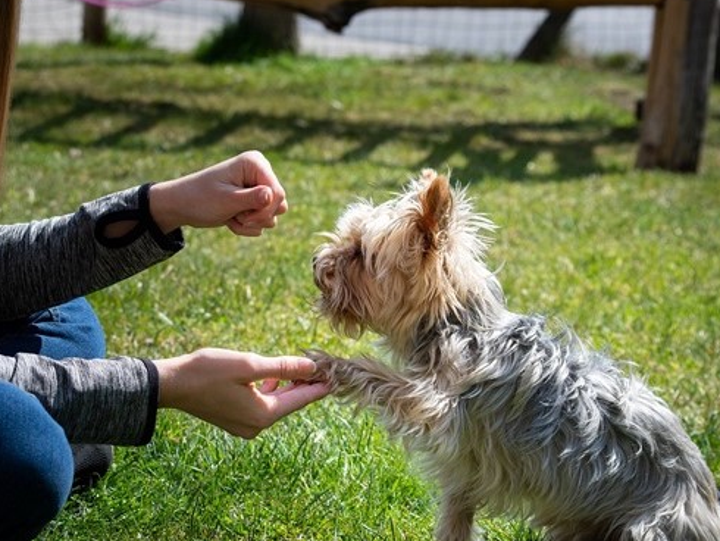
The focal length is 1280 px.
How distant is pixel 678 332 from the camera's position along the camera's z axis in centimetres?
565

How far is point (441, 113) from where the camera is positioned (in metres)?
11.1

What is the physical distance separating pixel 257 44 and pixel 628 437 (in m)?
10.2

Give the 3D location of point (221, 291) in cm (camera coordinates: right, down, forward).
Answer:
(-61, 9, 561)

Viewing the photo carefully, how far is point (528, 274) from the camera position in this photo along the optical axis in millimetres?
6302

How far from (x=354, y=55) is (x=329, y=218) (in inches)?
300

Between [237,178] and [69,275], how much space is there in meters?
0.54

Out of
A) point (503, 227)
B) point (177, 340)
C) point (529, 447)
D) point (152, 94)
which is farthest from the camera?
point (152, 94)

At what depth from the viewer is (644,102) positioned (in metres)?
9.86

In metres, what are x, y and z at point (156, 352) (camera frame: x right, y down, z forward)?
(-0.77, 0.31, 4.85)

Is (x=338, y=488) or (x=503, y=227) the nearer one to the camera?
(x=338, y=488)

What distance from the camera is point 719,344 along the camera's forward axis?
559 centimetres

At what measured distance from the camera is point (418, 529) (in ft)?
12.3

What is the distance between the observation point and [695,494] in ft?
11.3

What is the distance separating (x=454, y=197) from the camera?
340cm

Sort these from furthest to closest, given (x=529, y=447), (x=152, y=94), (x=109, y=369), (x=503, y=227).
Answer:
(x=152, y=94), (x=503, y=227), (x=529, y=447), (x=109, y=369)

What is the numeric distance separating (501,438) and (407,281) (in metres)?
0.48

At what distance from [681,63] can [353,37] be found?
8728mm

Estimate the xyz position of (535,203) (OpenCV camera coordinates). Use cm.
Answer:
(110, -42, 798)

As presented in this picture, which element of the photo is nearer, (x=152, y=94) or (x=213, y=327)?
(x=213, y=327)

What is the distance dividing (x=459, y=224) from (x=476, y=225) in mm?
116

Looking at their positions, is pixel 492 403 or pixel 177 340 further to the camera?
pixel 177 340

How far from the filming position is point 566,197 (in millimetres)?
8286
